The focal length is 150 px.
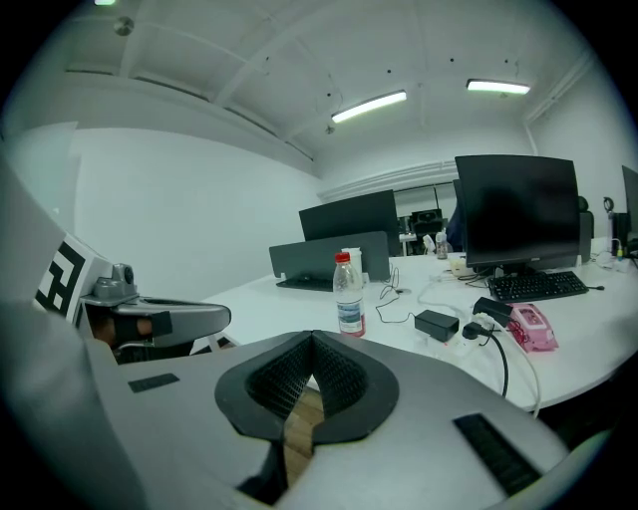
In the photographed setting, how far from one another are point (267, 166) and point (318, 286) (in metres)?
2.213

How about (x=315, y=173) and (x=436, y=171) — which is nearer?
(x=436, y=171)

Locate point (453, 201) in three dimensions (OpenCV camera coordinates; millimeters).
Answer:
(2921, -1131, 2466)

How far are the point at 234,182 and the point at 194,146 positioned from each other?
656 mm

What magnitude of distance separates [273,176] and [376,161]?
83.46 inches

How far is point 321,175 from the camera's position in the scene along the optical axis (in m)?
3.420

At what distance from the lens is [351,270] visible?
30.7cm

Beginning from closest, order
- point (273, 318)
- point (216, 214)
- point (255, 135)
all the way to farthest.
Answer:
point (273, 318), point (216, 214), point (255, 135)

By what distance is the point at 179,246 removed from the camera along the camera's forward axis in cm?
113.1

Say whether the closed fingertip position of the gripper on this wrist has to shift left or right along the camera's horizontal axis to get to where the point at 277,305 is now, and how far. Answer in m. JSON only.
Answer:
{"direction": "left", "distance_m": 0.165}

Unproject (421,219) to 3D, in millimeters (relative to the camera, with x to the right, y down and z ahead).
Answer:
(1771, -591, 2211)

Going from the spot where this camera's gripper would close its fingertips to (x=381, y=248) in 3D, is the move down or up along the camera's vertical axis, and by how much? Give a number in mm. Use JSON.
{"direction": "up", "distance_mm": 81}

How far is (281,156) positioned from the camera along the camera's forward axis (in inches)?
96.02

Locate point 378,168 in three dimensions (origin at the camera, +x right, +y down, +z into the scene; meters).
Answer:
(1.288, -1.778, 2.749)

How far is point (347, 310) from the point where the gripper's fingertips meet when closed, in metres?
0.215

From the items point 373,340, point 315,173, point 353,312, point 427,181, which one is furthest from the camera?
point 315,173

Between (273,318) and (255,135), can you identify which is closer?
(273,318)

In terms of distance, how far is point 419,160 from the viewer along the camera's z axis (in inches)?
90.64

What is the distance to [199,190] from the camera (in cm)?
130.3

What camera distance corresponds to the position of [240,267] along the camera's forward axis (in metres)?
1.644

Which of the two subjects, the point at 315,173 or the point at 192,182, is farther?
the point at 315,173

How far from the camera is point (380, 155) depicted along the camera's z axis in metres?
2.668

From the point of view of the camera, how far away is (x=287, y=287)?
0.874 meters

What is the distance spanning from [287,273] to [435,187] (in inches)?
140.99

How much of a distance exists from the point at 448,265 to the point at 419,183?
2551 mm

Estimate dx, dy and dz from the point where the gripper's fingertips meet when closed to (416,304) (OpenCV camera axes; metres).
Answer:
(0.345, 0.115, 0.335)

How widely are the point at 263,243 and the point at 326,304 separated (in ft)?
5.187
